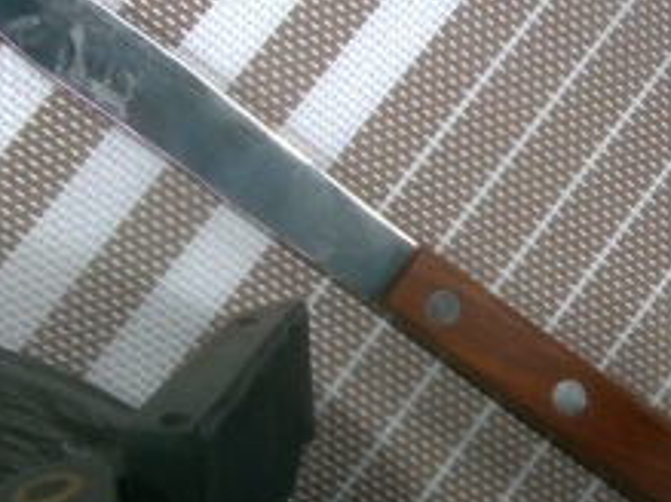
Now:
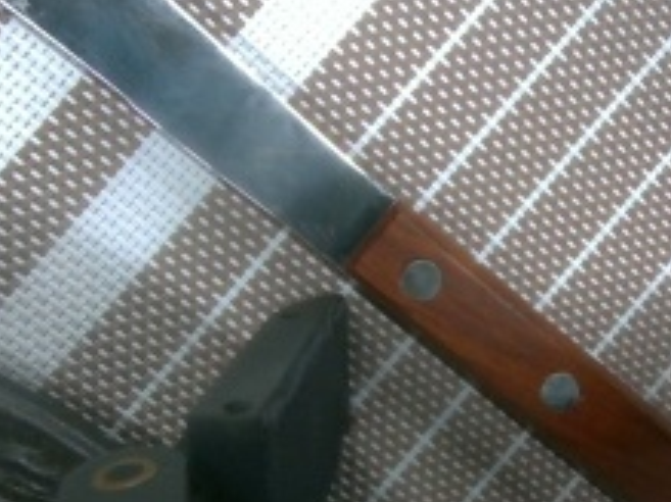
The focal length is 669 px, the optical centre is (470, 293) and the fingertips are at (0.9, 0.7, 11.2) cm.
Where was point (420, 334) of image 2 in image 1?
[445, 356]
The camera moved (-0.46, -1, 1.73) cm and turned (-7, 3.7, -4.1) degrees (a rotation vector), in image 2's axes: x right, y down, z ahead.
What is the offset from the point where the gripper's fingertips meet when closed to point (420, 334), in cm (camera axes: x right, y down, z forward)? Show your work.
In image 1: (445, 356)
Lens distortion: small
Without the rotation = (445, 356) rotated by (7, -3.7, 4.1) degrees = (400, 271)
Disparity in y = 271 - 334 = -63 px
Pixels from centre = 271 - 293 = -22 px
Depth = (focal length × move down - pixels from centre × move ahead) / disparity = (669 × (-1) - (-22) × 1.73) / (-63) = (-669 - (-38.06)) / (-63) = -630.94 / (-63) = 10.0 cm
Right of the camera = (x - centre x) × depth / focal length = (420 - 470) × 10.0 / 669 = -0.7 cm
Down from the camera = (y - centre y) × depth / focal length = (334 - 293) × 10.0 / 669 = 0.6 cm
From the fingertips = (right, down, depth) - fingertips = (-0.7, 0.6, 10.0) - (0.9, 0.7, 11.2) = (-1.6, -0.1, -1.2) cm
Between the fingers? yes
